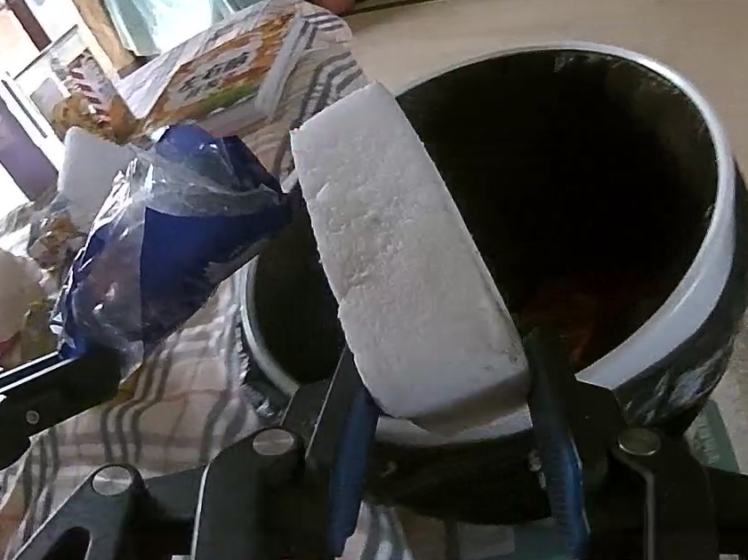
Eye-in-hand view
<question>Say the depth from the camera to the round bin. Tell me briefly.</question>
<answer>282 millimeters or so.</answer>
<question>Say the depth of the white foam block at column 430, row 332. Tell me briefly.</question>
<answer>96 millimeters or so.</answer>
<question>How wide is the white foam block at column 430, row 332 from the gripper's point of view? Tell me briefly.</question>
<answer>It's about 29 millimeters across.</answer>
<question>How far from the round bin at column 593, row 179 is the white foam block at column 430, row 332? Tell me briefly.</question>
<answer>I get 205 millimeters.</answer>
